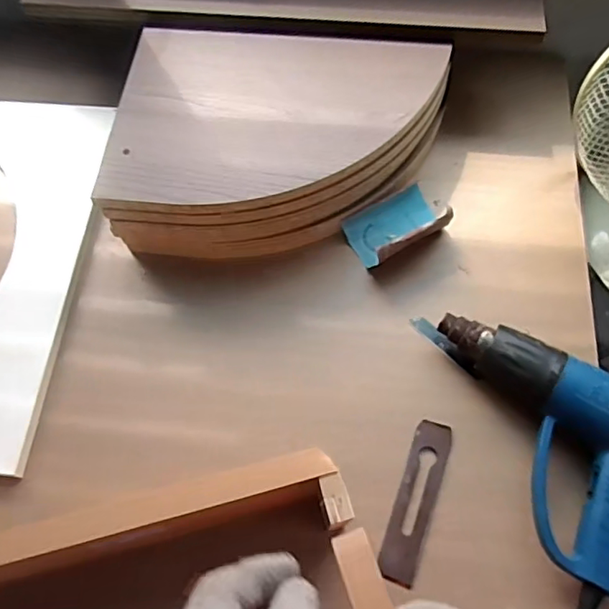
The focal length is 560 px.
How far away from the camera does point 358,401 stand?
23.66 inches

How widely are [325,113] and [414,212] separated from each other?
168 millimetres

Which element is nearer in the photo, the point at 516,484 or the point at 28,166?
the point at 516,484

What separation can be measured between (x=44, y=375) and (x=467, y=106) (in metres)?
0.634

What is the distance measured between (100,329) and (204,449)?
181 millimetres

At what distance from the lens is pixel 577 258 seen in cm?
66.3

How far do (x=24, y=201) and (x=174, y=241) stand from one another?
21.9 centimetres

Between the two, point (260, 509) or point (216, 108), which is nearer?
point (260, 509)

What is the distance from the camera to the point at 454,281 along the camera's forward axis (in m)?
0.660

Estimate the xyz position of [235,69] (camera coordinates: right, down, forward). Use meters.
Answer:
(-0.081, -0.276, 0.655)

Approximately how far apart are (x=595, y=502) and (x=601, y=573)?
0.060 meters

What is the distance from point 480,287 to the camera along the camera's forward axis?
25.95 inches

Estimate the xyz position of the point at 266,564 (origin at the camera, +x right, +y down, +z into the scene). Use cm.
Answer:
(-2.3, 15.8, 34.0)

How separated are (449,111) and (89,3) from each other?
18.95 inches

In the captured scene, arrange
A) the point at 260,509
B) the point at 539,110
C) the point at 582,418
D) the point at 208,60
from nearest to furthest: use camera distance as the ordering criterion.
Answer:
the point at 260,509 < the point at 582,418 < the point at 208,60 < the point at 539,110

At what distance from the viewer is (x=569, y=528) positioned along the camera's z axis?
1.745 feet

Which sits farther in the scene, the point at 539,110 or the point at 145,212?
the point at 539,110

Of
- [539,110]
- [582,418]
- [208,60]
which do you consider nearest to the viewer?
[582,418]

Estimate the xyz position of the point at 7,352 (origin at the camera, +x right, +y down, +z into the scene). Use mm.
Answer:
(-322, 52, 605)

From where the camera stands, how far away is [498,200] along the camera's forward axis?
70.4 centimetres

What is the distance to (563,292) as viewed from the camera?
0.651 meters

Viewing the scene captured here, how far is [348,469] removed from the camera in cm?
57.4

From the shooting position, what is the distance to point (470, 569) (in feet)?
1.751
